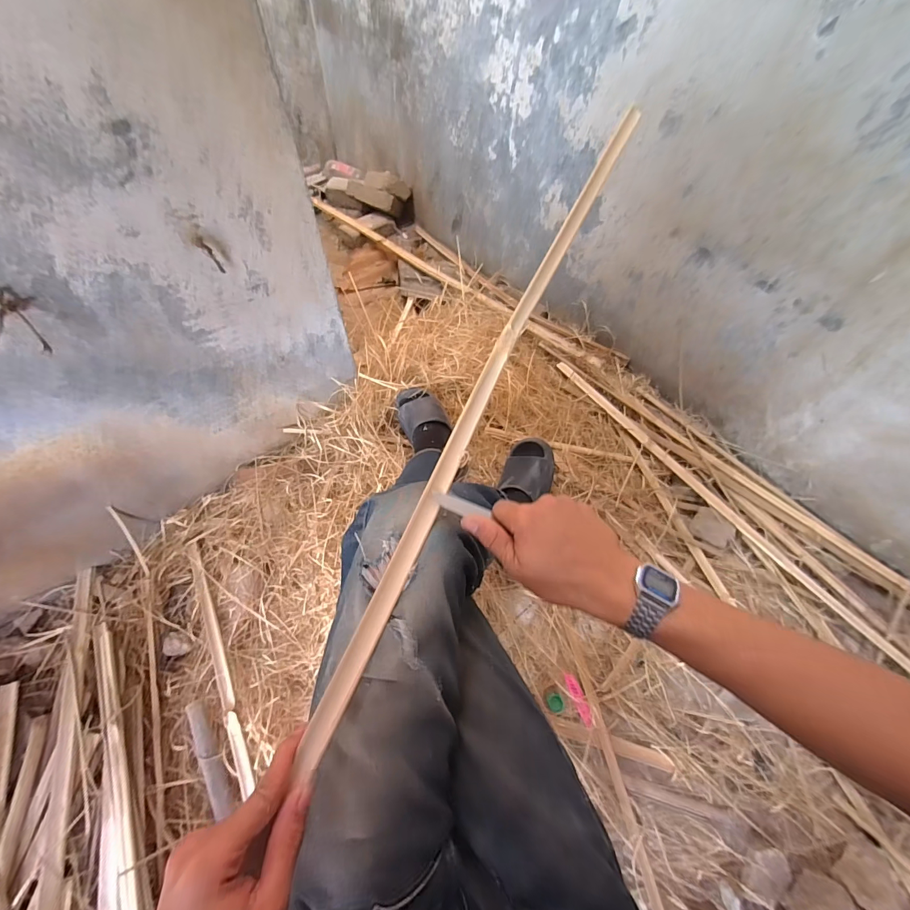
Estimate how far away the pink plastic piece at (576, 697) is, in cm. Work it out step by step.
Edges: (565, 673), (592, 727)
Actual size ≈ 11.5 cm
Size in pixels = √((592 - 565)² + (727 - 673)²) = 60 px
Focal length ≈ 390 px
Distance = focal length × actual size / size in pixels = 390 × 11.5 / 60 = 74.8 cm
